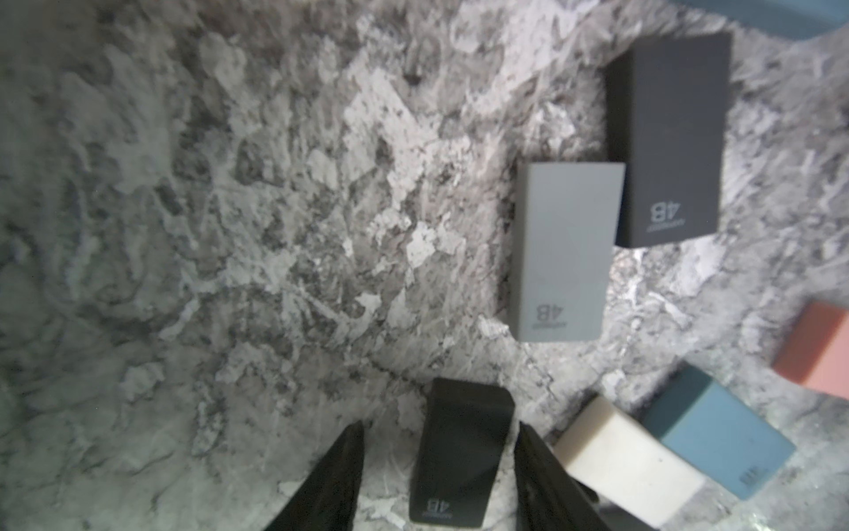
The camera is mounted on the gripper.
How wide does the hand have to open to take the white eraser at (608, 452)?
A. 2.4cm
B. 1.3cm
A

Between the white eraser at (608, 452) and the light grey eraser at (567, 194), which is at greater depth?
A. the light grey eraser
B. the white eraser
B

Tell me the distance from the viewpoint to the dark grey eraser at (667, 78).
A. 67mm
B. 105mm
A

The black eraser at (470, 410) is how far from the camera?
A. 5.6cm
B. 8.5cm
B

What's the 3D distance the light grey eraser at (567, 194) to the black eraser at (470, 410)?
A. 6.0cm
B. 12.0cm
A

